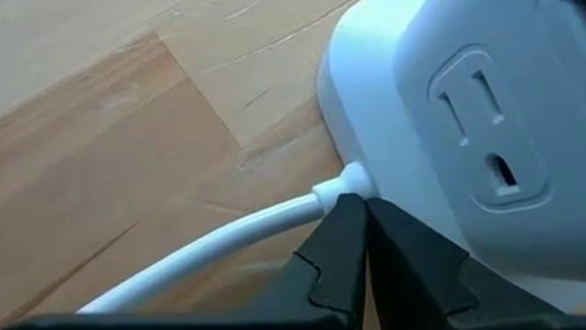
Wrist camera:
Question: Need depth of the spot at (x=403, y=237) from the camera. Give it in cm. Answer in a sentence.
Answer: The spot at (x=403, y=237) sits about 8cm away.

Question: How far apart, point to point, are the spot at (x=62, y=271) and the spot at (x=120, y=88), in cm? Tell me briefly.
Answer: Approximately 5cm.

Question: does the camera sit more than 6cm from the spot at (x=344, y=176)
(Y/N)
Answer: Y.

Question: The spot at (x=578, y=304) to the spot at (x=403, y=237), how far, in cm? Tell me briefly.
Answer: Somewhere around 7cm.

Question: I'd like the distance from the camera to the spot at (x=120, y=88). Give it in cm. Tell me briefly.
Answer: Approximately 12cm.

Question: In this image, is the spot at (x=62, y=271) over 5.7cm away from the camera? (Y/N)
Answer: Y.

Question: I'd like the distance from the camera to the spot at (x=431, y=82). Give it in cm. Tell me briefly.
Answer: Roughly 9cm from the viewpoint.

